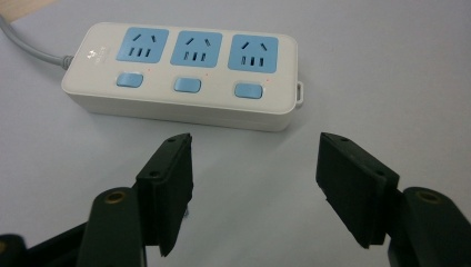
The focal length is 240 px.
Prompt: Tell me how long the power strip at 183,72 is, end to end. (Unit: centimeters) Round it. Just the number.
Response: 18

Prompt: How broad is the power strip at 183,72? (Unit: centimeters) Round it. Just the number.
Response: 7

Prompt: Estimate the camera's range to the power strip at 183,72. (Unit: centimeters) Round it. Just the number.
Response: 17

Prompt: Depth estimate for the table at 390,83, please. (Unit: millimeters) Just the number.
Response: 200

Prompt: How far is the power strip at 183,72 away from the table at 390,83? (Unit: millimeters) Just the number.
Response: 168

